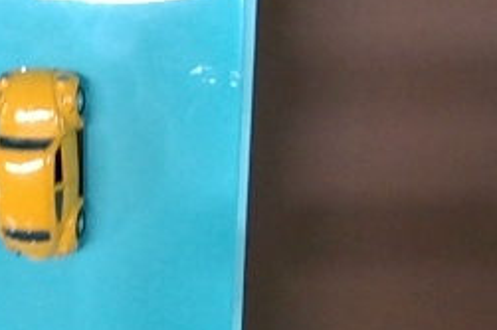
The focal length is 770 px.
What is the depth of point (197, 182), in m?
0.433
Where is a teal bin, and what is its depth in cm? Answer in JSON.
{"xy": [165, 253], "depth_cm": 44.1}
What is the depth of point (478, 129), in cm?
42.0
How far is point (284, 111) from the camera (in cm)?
42.4
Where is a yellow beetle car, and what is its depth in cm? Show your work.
Position in the image: (38, 163)
Endpoints: (37, 70), (37, 259)
Size in the image = 259 − 70 = 189 px
Physical size ≈ 10.3 cm
Depth = focal length × physical size / size in the image = 770 × 10.3 / 189 = 42.0 cm
